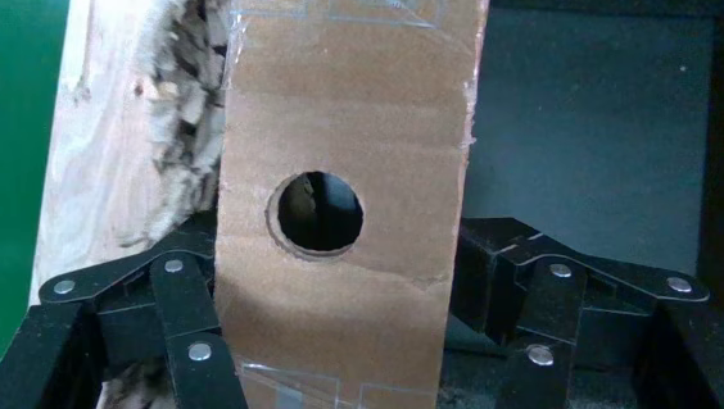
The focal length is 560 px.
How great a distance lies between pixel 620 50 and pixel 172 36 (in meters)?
0.292

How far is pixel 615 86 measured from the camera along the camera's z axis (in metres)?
0.345

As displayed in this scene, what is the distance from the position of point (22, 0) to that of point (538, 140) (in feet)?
3.266

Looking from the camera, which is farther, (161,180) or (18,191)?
(18,191)

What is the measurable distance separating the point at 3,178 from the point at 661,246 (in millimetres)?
1057

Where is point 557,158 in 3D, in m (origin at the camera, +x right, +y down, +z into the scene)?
(0.116, -0.028, 0.348)

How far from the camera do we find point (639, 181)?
348mm

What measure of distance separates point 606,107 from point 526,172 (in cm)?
6.0

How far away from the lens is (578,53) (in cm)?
34.4

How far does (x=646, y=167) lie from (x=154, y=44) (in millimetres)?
306

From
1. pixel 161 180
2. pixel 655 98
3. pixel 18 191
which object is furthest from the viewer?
pixel 18 191

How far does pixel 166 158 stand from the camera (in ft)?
0.457

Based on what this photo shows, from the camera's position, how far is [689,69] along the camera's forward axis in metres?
0.343

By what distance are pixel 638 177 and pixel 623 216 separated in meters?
0.024

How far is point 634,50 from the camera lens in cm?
34.3

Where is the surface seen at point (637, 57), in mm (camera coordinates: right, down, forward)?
(160, -87, 343)

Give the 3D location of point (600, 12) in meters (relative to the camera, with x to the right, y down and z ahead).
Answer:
(0.138, -0.113, 0.339)

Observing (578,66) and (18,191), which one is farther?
(18,191)

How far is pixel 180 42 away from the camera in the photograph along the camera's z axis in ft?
0.452

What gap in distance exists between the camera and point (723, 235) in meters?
0.381

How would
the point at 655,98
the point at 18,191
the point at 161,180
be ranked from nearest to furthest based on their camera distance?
the point at 161,180 → the point at 655,98 → the point at 18,191

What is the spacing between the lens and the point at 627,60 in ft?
1.128
